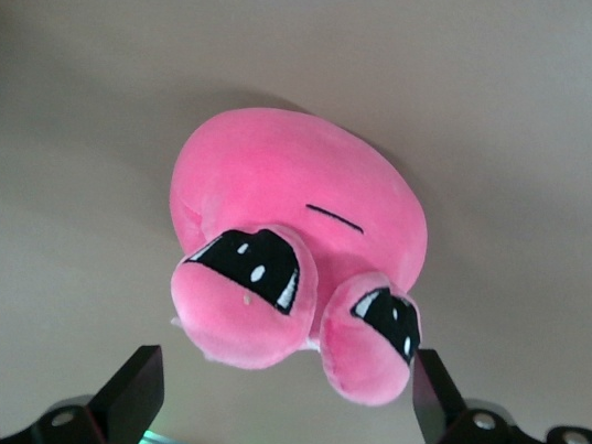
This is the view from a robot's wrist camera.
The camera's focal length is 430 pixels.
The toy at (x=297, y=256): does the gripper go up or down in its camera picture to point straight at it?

up

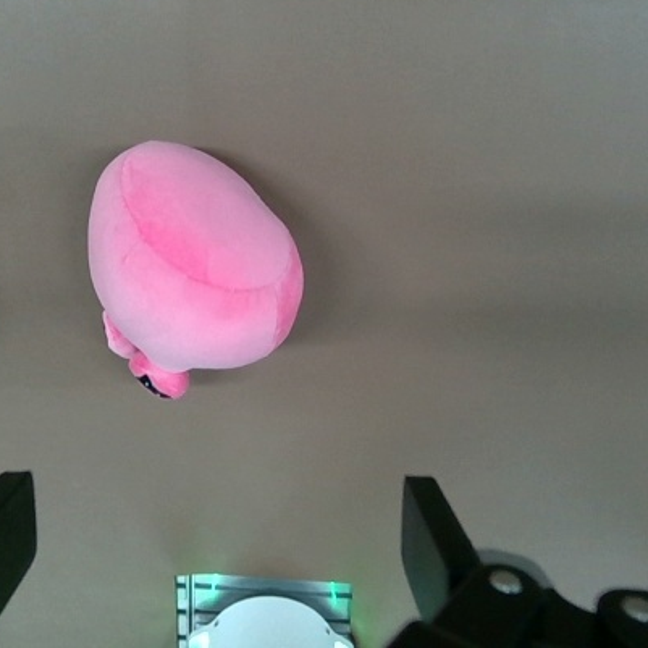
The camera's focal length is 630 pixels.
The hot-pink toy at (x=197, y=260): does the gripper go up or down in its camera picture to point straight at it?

up

